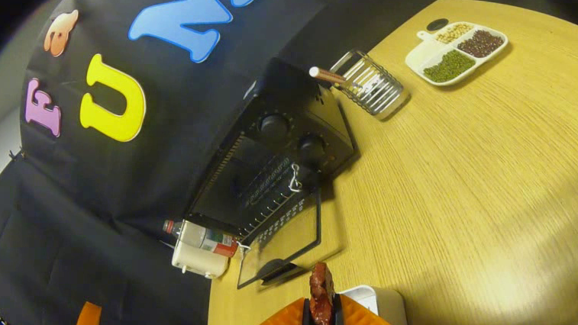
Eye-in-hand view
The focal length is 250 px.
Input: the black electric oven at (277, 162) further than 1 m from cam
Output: No.
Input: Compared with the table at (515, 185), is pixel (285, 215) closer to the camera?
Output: No.
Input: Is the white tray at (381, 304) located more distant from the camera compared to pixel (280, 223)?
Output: No.
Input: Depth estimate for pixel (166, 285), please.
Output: Looks like 1.105 m.
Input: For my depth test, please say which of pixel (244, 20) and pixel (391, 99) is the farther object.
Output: Pixel (244, 20), I'd say.
